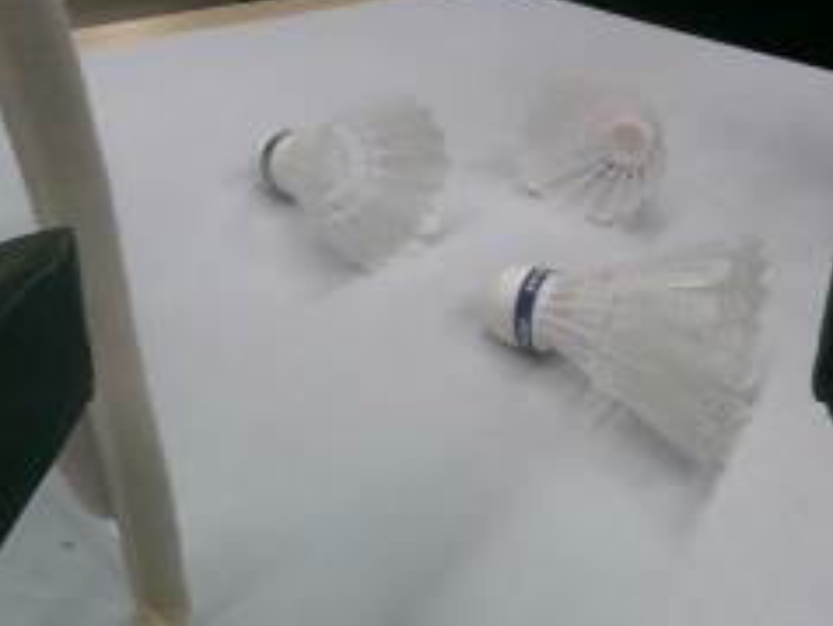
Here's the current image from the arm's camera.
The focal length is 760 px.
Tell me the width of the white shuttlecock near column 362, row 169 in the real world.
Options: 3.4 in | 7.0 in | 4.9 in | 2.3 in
2.3 in
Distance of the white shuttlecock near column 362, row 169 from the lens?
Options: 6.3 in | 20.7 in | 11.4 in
11.4 in
